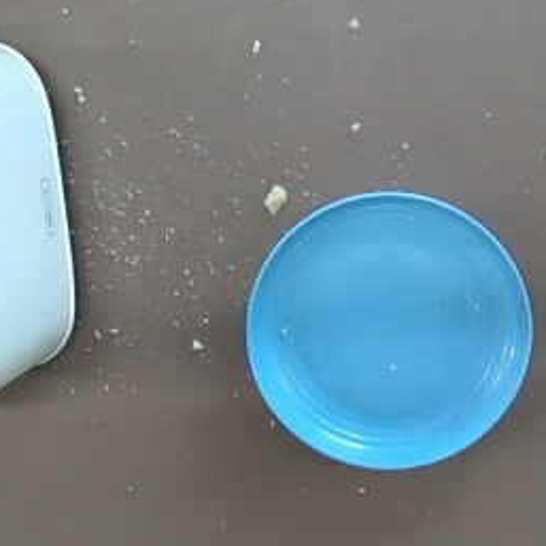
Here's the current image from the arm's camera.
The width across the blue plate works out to 7.8 in.
